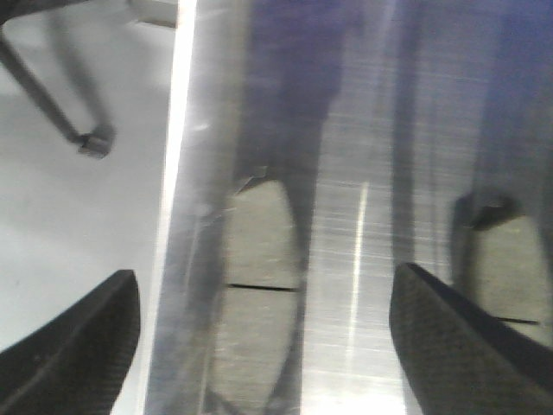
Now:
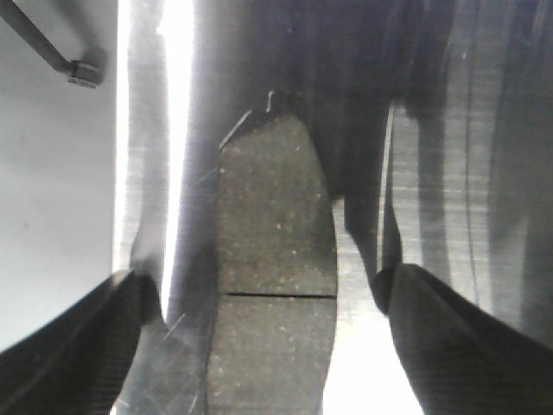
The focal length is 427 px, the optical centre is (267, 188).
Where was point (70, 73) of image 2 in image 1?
[80, 145]
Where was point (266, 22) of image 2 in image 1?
[260, 127]
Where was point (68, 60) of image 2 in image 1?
[80, 134]
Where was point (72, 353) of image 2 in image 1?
on the gripper
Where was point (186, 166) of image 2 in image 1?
[209, 208]
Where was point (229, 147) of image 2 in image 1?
[236, 197]
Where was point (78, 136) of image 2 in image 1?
[81, 201]
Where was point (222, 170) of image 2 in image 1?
[231, 210]
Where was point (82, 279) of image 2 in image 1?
hidden
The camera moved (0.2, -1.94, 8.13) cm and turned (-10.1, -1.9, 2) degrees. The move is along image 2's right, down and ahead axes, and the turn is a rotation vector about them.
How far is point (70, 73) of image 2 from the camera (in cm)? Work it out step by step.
In image 1: (80, 145)
Lens distortion: small
Corrected for the turn = (80, 145) rotated by (10.1, 1.9, -2) degrees = (88, 75)
Parallax in x = 88 - 70 = 18 px
Pixels from centre = 88 - 267 = -179 px
Depth = (focal length * move right - pixels from centre * move ahead) / parallax = (427 * 0.2 - (-179) * 8.13) / 18 = (85.4 - (-1455.27)) / 18 = 1540.67 / 18 = 85.6 cm
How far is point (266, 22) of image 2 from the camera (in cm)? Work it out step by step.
In image 1: (260, 127)
Lens distortion: small
Corrected for the turn = (260, 127) rotated by (10.1, 1.9, -2) degrees = (271, 47)
Parallax in y = 47 - 22 = 25 px
Pixels from centre = 47 - 188 = -141 px
Depth = (focal length * move down - pixels from centre * move ahead) / parallax = (427 * (-1.94) - (-141) * 8.13) / 25 = (-828.38 - (-1146.33)) / 25 = 317.95 / 25 = 12.7 cm
